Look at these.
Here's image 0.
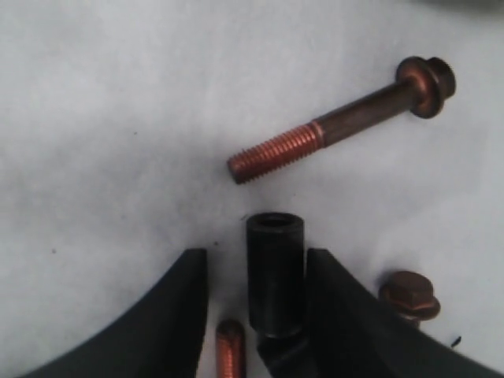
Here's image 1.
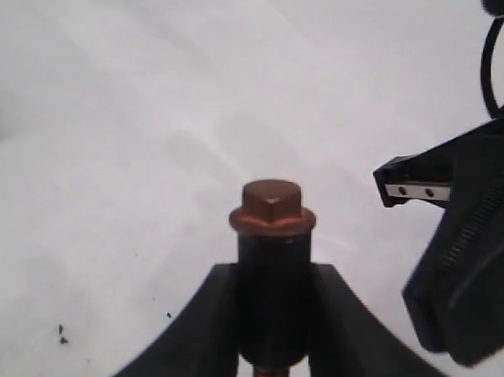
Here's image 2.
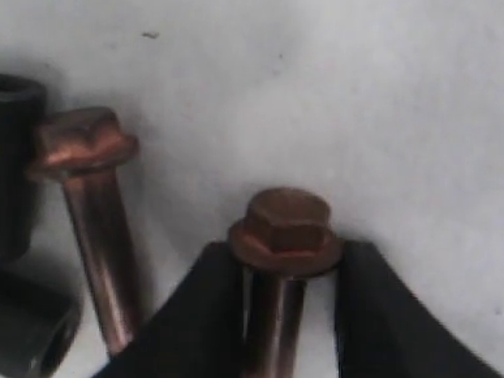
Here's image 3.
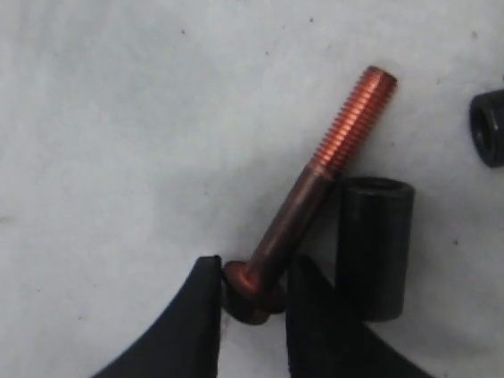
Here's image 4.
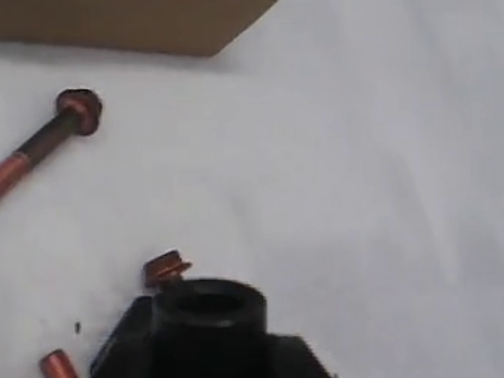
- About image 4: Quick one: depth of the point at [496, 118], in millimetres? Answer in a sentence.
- The point at [496, 118] sits 578 mm from the camera.
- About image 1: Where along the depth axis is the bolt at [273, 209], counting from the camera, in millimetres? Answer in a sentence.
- The bolt at [273, 209] appears at a camera distance of 99 mm.
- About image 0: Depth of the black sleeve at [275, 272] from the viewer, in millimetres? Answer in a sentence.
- Relative to the camera, the black sleeve at [275, 272] sits at a depth of 108 mm.
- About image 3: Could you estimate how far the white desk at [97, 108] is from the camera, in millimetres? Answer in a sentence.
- From the look of it, the white desk at [97, 108] is 129 mm from the camera.
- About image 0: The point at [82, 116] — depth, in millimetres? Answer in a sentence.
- The camera is separated from the point at [82, 116] by 105 mm.
